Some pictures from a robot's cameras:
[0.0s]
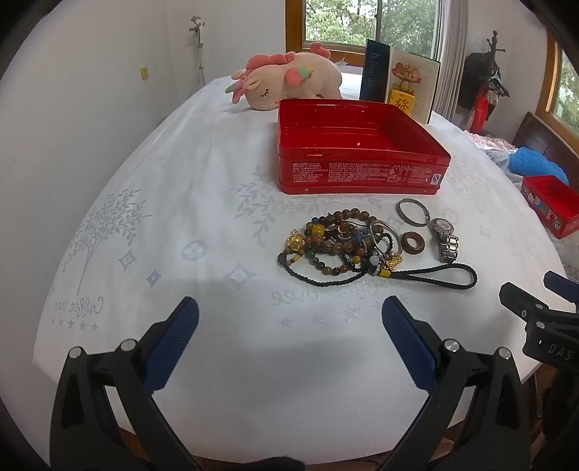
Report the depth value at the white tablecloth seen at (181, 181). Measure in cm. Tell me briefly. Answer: Somewhere near 32.8 cm.
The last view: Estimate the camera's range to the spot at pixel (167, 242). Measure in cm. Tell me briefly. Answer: Maybe 24.6 cm.
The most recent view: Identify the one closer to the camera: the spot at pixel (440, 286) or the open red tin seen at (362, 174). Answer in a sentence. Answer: The spot at pixel (440, 286) is the nearer one.
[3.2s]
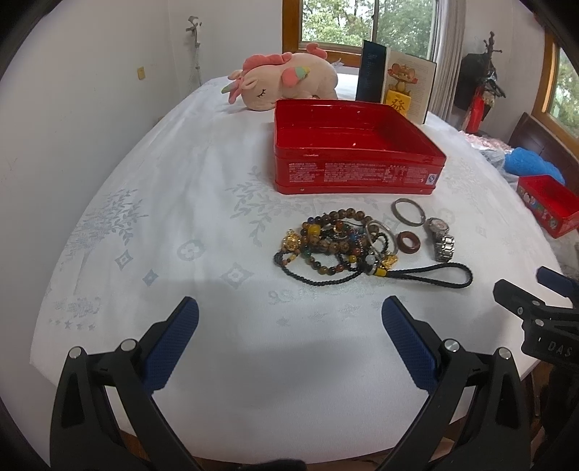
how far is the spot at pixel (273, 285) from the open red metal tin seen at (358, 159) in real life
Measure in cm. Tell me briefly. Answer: Around 17.7 cm.
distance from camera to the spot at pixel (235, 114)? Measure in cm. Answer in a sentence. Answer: Its depth is about 50.9 cm.
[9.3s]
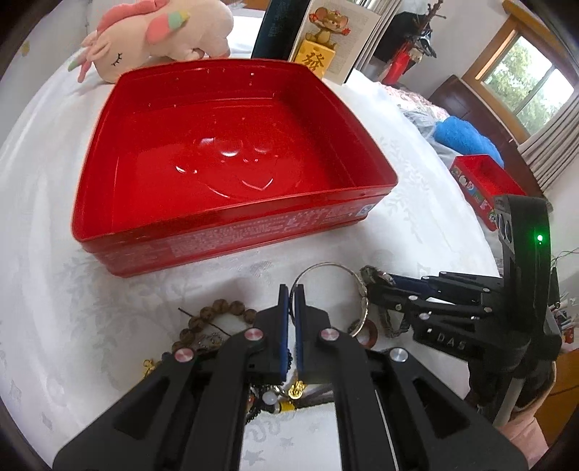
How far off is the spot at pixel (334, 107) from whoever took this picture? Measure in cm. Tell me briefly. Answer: About 22.3 cm.
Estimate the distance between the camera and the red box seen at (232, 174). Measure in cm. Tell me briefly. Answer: Looks like 20.8 cm.
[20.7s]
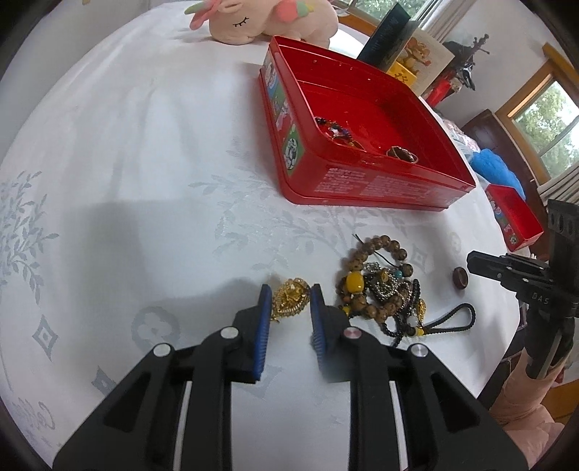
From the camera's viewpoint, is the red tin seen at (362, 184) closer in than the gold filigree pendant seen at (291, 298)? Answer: no
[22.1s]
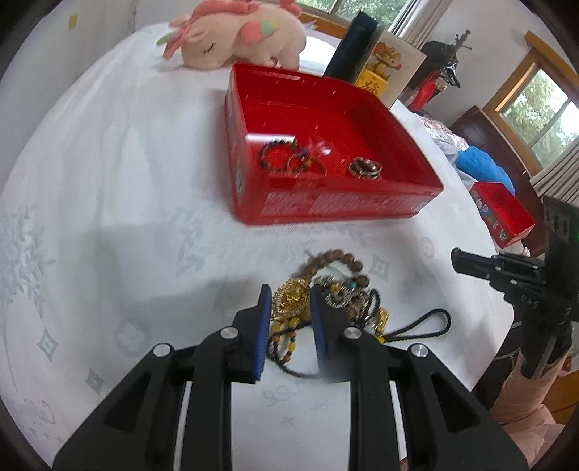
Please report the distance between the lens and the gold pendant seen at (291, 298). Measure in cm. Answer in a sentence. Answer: The camera is 17.0 cm from the gold pendant seen at (291, 298).
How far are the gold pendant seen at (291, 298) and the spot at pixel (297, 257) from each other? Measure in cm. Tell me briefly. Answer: About 4.1 cm, straight-line.
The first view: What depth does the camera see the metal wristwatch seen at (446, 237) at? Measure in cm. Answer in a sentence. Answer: It's about 22.2 cm away.
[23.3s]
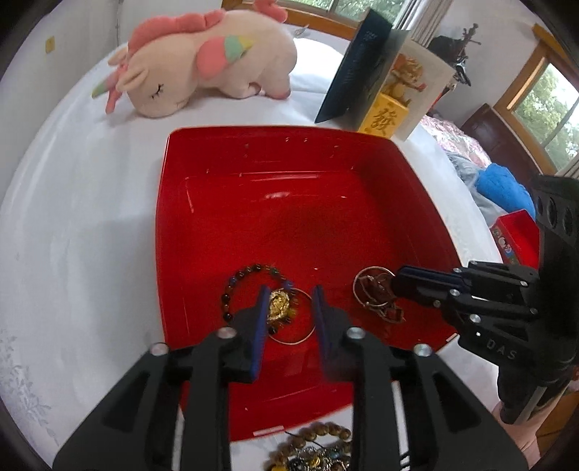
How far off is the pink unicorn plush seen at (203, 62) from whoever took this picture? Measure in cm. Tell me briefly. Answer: Maybe 18.8 cm.
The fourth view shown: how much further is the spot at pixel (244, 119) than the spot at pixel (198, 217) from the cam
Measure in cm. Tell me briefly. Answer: Approximately 5.4 cm.
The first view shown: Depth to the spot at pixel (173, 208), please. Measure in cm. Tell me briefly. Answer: About 28.5 cm from the camera.
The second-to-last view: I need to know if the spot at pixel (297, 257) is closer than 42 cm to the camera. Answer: yes
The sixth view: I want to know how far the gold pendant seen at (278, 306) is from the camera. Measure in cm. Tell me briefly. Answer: 17.2 cm or so.
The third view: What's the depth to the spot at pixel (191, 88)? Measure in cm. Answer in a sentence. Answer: The spot at pixel (191, 88) sits about 22.0 cm away.
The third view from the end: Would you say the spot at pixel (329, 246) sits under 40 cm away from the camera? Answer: yes
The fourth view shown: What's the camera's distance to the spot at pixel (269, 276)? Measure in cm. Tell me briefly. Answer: Roughly 14.7 cm.
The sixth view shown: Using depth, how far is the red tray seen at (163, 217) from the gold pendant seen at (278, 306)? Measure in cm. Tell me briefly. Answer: About 11.0 cm apart.
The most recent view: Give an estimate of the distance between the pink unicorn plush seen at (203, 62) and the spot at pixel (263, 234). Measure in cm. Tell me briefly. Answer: Roughly 22.3 cm in a straight line.
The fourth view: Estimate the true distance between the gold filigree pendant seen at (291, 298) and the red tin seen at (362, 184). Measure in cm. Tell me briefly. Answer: Roughly 10.2 cm.
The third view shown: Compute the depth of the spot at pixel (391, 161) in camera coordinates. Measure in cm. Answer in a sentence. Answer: I'd say 30.7 cm.
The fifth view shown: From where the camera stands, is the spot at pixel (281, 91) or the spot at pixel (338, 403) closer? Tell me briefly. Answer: The spot at pixel (338, 403), I think.
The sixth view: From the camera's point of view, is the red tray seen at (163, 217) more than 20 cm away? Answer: no
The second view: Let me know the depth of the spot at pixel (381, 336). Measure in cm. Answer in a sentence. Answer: The depth is 17.0 cm.
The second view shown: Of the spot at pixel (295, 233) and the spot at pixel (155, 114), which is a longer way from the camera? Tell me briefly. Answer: Looks like the spot at pixel (155, 114).
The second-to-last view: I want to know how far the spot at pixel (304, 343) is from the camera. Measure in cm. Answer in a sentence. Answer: Its depth is about 16.3 cm.
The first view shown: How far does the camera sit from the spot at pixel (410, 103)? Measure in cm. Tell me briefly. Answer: Maybe 44.5 cm.
